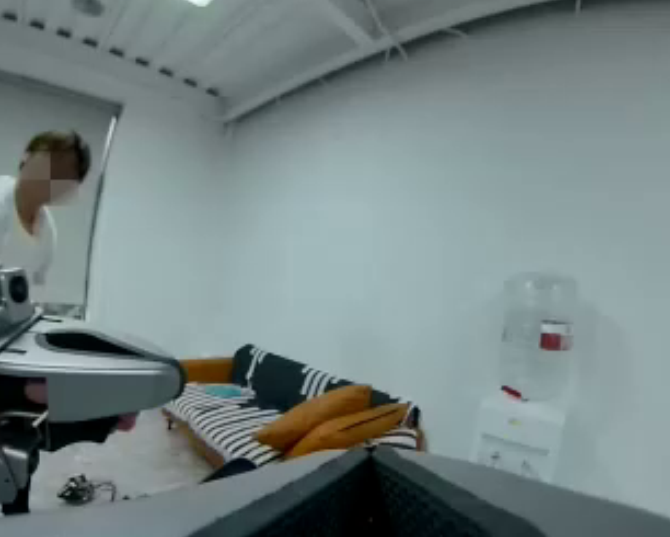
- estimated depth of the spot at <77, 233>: 2.4 m.
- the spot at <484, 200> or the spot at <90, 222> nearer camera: The spot at <484, 200>.
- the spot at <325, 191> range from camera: 2.2 m.
